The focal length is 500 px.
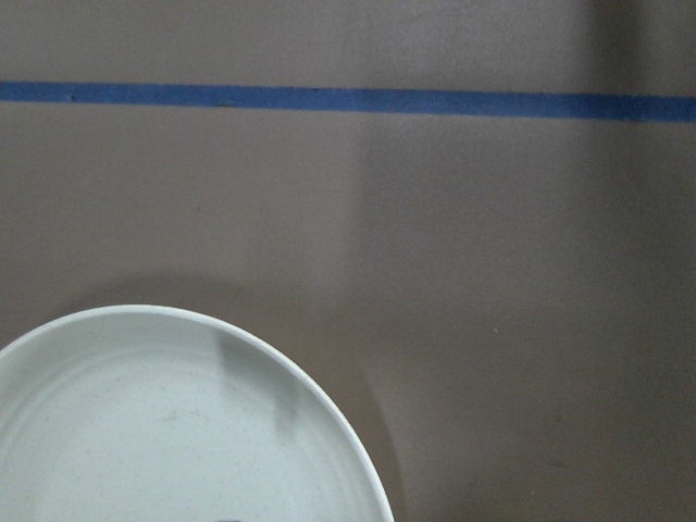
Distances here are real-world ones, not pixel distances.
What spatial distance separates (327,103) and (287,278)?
0.08 metres

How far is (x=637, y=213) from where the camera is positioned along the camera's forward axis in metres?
0.21

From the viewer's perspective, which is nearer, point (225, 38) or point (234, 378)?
point (234, 378)

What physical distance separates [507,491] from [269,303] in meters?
0.13

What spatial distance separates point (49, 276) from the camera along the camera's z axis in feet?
0.82

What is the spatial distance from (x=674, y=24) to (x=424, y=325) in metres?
0.17

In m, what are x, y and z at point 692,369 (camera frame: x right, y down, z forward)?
(0.140, 0.045, 0.203)

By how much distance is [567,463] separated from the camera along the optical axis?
208mm

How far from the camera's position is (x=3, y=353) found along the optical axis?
0.712 ft

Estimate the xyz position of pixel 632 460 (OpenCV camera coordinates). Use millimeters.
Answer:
(116, 82, 204)

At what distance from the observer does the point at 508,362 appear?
0.702 ft

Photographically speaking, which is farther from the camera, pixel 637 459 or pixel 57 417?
pixel 57 417

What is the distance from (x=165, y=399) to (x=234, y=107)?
0.459 ft

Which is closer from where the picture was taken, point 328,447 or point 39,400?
point 328,447

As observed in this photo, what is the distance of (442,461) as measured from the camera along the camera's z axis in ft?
0.71

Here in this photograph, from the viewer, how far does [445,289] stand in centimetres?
22.0

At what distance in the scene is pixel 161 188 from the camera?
0.799 ft

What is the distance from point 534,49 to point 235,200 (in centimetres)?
15.1

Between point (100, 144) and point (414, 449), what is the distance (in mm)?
210

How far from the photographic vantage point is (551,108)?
0.713ft

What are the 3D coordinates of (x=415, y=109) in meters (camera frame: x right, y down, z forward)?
(0.031, -0.068, 0.226)
